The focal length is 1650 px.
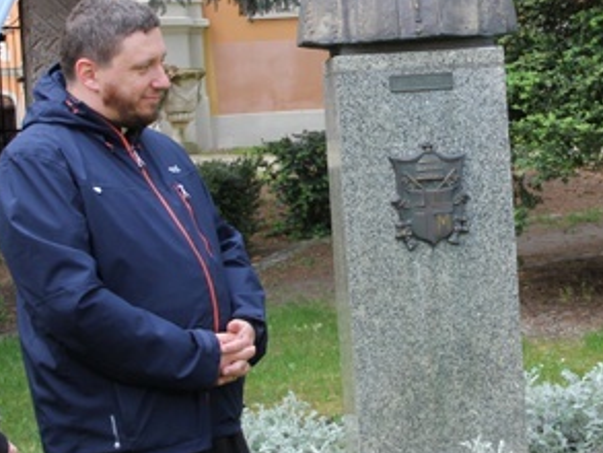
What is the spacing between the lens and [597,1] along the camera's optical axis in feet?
32.4

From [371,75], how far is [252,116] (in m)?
18.5

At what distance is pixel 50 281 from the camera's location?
3.77 metres

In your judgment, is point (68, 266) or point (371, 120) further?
point (371, 120)

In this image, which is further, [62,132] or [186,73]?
[186,73]

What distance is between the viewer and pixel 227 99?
2430 cm

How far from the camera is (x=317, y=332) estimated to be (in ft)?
34.4

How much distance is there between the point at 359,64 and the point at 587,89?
13.4 feet

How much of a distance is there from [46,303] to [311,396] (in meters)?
4.99

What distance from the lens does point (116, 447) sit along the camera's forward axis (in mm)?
3901

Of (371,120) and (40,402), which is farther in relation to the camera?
(371,120)

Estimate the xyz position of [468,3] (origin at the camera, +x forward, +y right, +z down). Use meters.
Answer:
(5.90, 0.60, -0.81)

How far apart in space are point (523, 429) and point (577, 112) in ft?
12.9

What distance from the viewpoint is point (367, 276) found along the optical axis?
5.92 meters

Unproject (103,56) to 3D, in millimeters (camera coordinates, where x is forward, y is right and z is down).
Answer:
(3978, -473, -408)

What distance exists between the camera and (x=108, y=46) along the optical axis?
3.97m

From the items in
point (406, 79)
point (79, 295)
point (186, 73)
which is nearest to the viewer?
point (79, 295)

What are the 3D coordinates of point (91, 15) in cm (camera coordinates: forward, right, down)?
(402, -51, -51)

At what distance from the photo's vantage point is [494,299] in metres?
5.97

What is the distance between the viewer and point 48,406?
3.97 meters

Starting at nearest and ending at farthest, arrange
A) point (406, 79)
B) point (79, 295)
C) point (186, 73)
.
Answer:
1. point (79, 295)
2. point (406, 79)
3. point (186, 73)

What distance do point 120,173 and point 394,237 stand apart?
6.84 feet

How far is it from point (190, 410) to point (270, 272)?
922cm
